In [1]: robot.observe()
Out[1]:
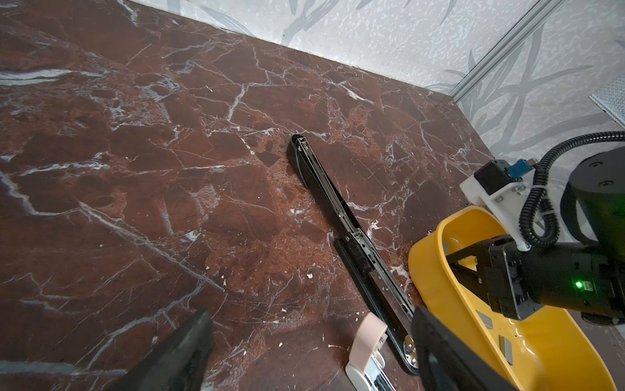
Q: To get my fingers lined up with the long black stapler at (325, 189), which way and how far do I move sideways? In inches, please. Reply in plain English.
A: The arm's lateral step to align the jaws with the long black stapler at (325, 189) is 0.8 inches right.
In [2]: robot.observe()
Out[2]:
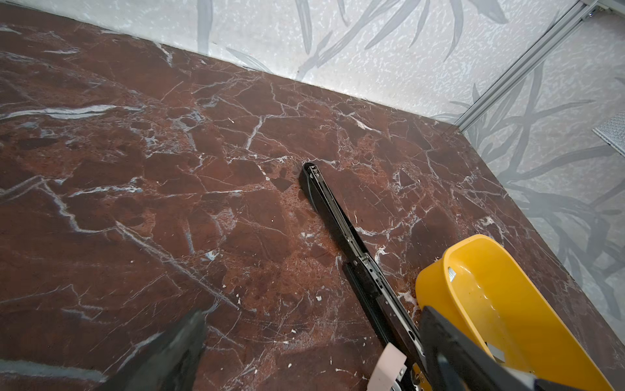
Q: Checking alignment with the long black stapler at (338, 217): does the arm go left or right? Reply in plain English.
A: The side of the gripper that the long black stapler at (338, 217) is on is the right.
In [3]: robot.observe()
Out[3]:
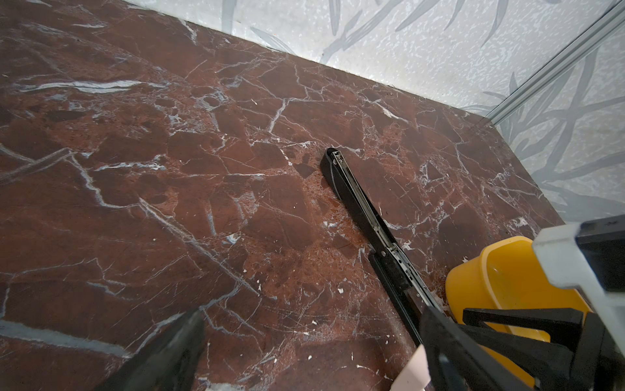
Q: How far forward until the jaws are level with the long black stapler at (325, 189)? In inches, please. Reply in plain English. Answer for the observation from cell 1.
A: The approach depth from the fingertips to the long black stapler at (325, 189) is about 7.1 inches.
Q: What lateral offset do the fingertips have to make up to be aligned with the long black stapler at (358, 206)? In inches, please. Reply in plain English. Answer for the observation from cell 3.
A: The lateral move that lines the hand up with the long black stapler at (358, 206) is 2.4 inches right.
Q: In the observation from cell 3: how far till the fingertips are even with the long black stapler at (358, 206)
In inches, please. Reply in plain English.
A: Projected onto the approach axis, the distance from the fingertips to the long black stapler at (358, 206) comes to 6.7 inches.
